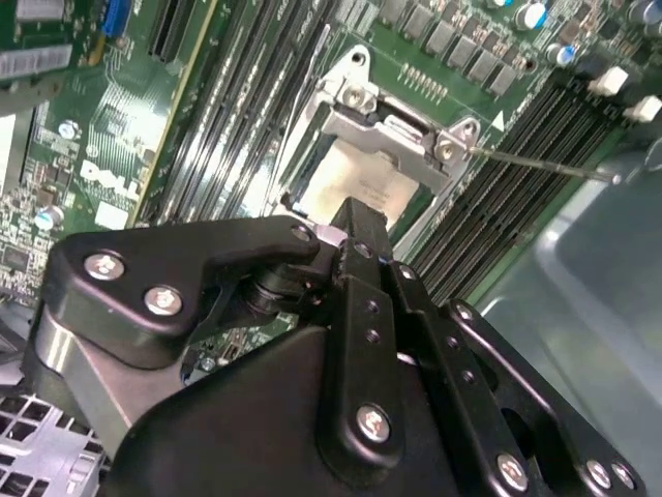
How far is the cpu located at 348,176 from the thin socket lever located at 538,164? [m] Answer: approximately 0.087 m
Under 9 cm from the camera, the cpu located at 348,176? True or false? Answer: false
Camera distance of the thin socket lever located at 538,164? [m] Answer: approximately 0.184 m
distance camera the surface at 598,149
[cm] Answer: approximately 18.4 cm
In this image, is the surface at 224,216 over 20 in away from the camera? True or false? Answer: false
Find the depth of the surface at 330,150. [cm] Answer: approximately 17.4 cm
